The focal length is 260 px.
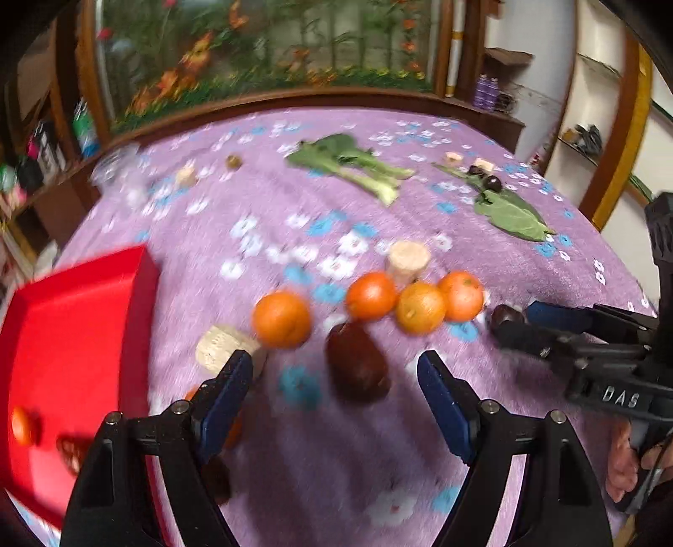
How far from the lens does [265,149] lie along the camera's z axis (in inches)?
14.67

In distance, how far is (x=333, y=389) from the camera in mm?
141

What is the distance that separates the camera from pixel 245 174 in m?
0.312

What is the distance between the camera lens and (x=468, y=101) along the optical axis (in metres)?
1.099

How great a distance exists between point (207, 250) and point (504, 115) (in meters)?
1.746

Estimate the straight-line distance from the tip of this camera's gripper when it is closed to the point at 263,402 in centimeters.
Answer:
5.4

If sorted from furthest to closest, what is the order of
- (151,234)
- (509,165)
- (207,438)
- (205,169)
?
(509,165) → (205,169) → (151,234) → (207,438)

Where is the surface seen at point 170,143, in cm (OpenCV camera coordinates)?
(-38.3, -32.4, 44.2)

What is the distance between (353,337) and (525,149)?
1.807 meters

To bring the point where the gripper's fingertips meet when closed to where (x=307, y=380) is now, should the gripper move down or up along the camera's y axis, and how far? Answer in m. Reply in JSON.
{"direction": "down", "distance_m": 0.022}

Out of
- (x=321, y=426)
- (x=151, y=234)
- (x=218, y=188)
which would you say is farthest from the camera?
(x=218, y=188)

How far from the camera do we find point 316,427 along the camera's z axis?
12.6 cm

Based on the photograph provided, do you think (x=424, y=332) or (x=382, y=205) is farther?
(x=382, y=205)

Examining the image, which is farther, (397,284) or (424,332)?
(397,284)

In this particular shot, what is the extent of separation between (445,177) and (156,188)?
42.8 centimetres

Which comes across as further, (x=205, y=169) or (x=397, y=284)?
(x=205, y=169)

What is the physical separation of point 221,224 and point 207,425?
21.8 cm

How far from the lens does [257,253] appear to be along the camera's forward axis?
0.212 m

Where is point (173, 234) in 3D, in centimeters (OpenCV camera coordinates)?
(-17.1, -5.1, 23.1)

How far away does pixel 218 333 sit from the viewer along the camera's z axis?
0.129 m

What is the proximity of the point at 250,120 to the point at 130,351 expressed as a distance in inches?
21.70

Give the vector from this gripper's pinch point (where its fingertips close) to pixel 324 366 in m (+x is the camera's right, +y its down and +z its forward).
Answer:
(-0.006, 0.015, 0.020)

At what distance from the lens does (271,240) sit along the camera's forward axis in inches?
8.75

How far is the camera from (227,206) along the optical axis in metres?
0.260

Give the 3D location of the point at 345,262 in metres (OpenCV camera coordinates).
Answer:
(0.008, -0.017, 0.206)

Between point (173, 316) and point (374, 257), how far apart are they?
0.547 feet

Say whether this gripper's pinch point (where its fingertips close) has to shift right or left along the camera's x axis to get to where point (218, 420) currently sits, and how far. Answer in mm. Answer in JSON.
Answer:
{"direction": "left", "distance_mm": 39}
